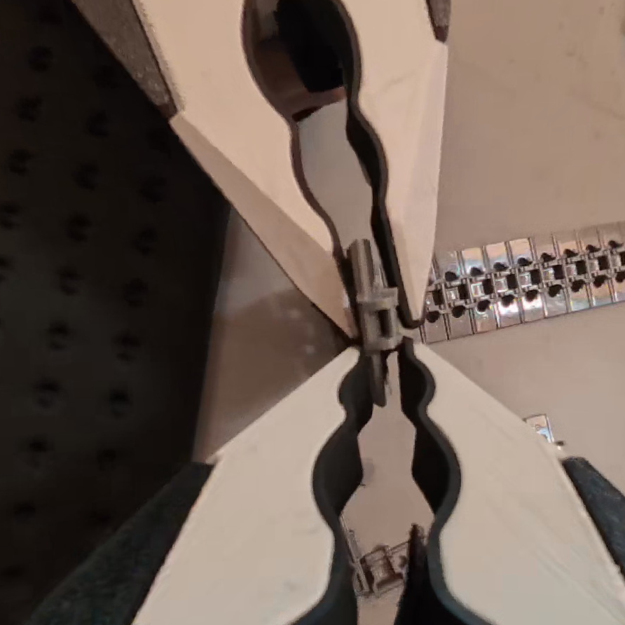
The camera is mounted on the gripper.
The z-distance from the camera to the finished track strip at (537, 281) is 26.1 centimetres.
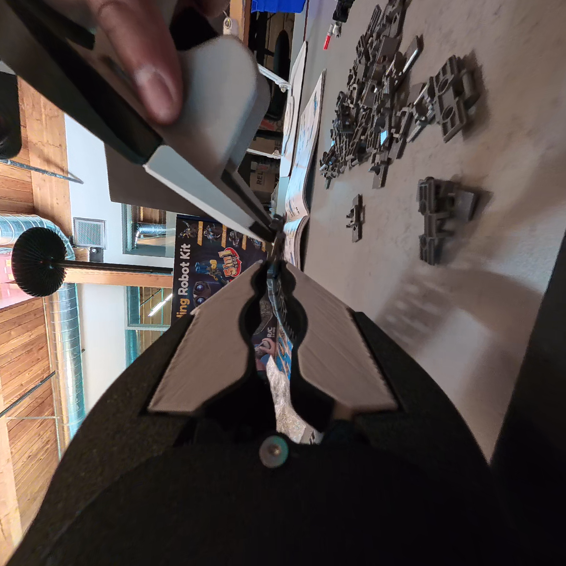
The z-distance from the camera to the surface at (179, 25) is 11.4 centimetres.
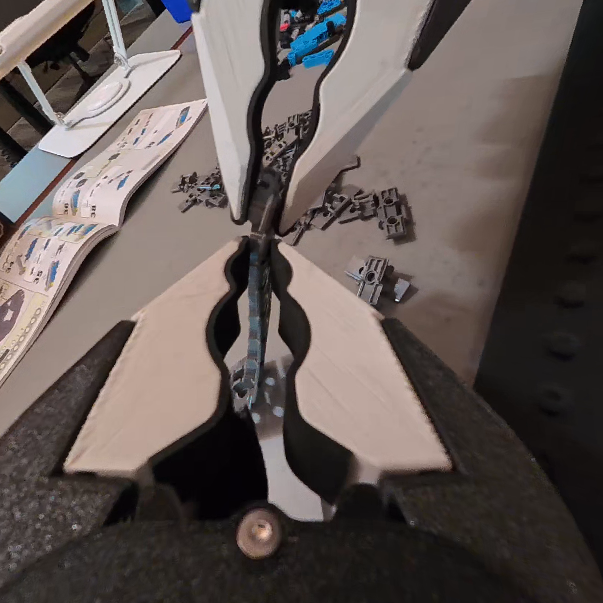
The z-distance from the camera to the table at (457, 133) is 25.4 centimetres.
